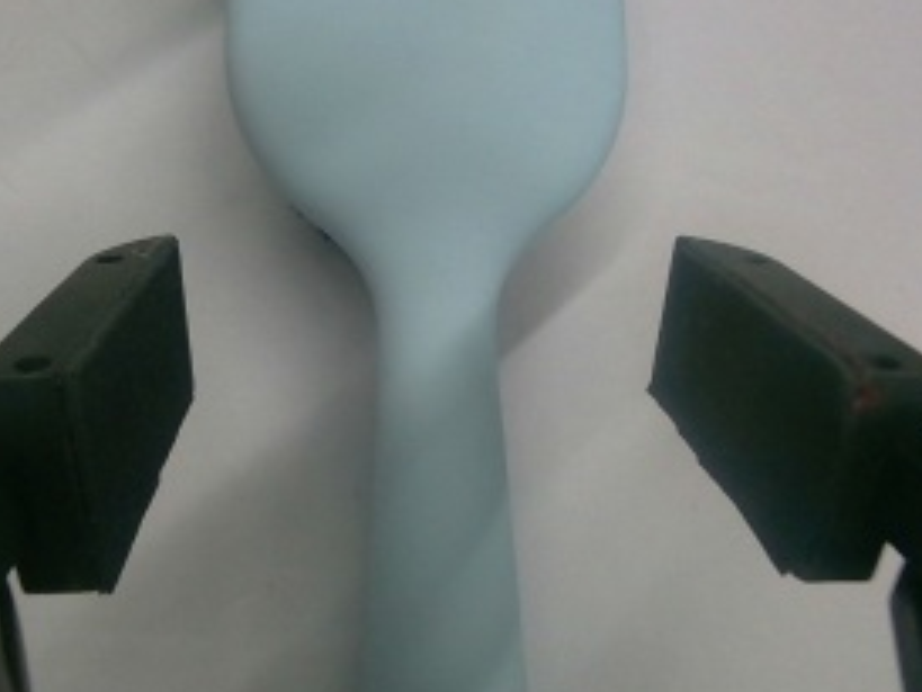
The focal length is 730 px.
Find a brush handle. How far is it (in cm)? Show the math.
Location: (440, 676)
Edge pixels: (373, 508), (508, 508)
Apparent span = 508 − 373 = 135 px
Actual span ≈ 2.0 cm
Depth = focal length × actual span / apparent span = 730 × 2.0 / 135 = 10.8 cm
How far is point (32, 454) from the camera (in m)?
0.074
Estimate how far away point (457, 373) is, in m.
0.107
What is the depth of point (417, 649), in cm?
10.4
